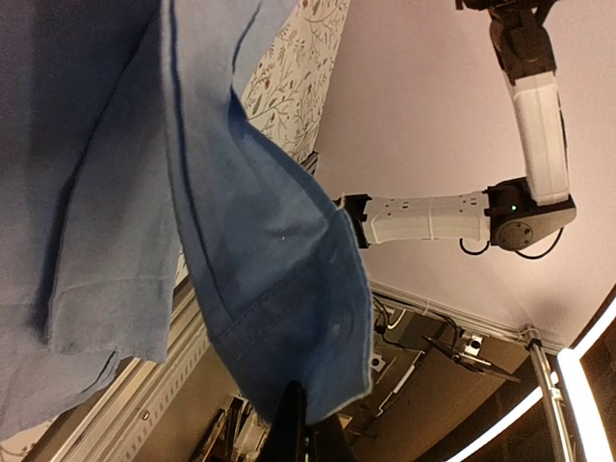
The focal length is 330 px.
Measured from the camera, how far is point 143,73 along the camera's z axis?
126 millimetres

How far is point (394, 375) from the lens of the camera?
74.6 cm

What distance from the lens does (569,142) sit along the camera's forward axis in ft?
1.757

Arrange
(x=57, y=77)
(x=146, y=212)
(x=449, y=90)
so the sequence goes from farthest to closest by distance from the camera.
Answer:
(x=449, y=90) → (x=146, y=212) → (x=57, y=77)

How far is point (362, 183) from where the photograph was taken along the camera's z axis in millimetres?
719

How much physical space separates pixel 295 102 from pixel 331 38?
0.167m

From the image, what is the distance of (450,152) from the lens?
632 mm

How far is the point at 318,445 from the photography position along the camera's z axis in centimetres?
6.1

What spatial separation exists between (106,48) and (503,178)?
728mm

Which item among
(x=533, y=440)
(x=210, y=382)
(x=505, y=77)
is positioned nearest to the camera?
(x=505, y=77)

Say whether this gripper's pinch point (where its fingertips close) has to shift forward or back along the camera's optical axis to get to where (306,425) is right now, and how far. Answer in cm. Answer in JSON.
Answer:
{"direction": "back", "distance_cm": 2.3}

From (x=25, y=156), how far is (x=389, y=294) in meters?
0.825

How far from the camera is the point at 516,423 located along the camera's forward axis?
2.194m

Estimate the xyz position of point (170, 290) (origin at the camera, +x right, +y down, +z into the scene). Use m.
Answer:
(-0.088, 0.042, 0.200)

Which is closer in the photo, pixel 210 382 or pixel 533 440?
pixel 210 382

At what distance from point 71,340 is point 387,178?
2.175 ft

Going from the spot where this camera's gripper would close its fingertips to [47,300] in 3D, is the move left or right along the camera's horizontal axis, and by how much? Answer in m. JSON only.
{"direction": "left", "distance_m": 0.112}

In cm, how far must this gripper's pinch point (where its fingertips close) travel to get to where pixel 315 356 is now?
1.2

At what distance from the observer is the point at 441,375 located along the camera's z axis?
123.89 inches

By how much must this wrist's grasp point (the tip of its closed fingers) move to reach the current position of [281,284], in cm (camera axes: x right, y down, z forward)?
(-0.8, -3.2, 1.6)

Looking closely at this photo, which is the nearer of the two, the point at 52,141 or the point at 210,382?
the point at 52,141

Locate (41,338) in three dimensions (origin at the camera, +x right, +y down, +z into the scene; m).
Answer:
(-0.118, 0.050, 0.109)

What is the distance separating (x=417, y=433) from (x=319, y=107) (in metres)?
4.303

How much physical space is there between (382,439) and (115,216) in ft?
16.455

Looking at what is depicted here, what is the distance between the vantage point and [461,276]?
0.758 meters

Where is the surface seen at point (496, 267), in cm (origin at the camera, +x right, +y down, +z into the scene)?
(47.4, 10.1, 71.8)
